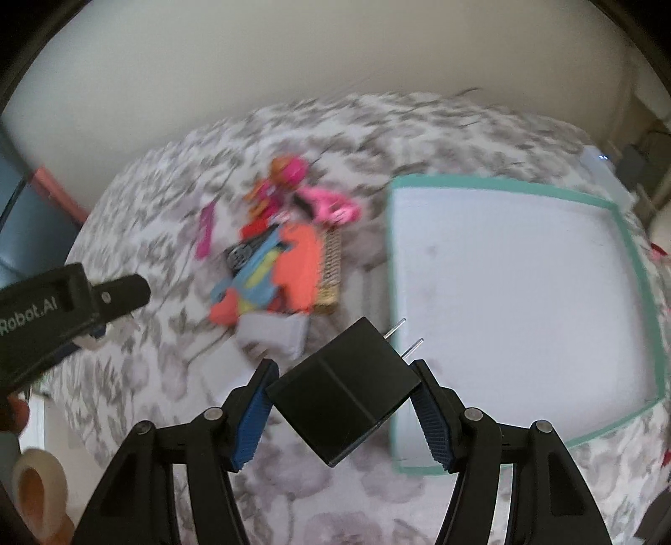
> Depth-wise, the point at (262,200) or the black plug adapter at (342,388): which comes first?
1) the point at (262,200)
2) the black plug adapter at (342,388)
2)
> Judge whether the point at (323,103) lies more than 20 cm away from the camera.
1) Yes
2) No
1)
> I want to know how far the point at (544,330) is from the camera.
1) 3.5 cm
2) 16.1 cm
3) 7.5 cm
2)
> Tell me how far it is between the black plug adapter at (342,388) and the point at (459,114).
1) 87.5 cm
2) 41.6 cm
2)
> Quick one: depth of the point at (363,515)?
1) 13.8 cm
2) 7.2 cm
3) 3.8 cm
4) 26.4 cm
1)
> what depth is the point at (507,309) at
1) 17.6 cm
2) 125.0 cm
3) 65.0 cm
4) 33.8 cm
1)
